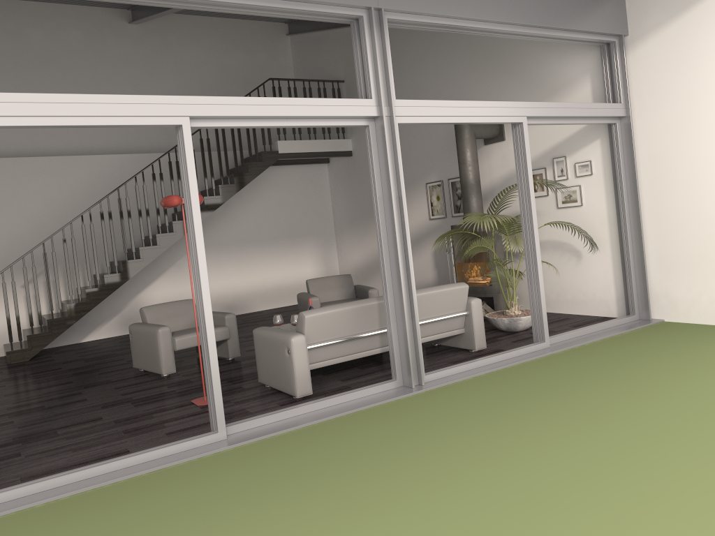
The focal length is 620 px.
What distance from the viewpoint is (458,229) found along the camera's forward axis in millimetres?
7092

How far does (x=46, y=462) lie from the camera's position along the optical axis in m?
4.20

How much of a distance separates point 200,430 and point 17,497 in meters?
1.27

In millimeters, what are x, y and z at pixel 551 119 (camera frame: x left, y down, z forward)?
(-1914, -1229, 6113)

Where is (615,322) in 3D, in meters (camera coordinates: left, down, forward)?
(-2.72, 0.83, 6.52)

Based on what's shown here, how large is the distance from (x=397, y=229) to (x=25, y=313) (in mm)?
7180

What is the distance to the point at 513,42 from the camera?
7955 mm

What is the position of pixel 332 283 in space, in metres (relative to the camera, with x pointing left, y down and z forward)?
(0.35, 0.54, 8.57)

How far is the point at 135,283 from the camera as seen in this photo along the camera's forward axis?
10399mm

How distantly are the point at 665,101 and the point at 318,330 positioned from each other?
4.26 m

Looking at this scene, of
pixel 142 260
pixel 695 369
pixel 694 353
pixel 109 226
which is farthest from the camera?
pixel 109 226

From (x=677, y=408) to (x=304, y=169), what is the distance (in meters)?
9.13

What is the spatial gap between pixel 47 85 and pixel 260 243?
15.0ft

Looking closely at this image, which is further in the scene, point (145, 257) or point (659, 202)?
point (145, 257)

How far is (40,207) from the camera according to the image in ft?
31.8

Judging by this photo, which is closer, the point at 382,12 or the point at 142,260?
the point at 382,12

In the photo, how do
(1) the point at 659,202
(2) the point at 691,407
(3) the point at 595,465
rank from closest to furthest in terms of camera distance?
(3) the point at 595,465 < (2) the point at 691,407 < (1) the point at 659,202

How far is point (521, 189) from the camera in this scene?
5907 millimetres

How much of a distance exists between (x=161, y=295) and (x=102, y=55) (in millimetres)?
4517

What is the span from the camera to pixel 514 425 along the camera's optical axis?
3923 mm

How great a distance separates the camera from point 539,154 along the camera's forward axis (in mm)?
7788

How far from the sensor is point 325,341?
5237mm
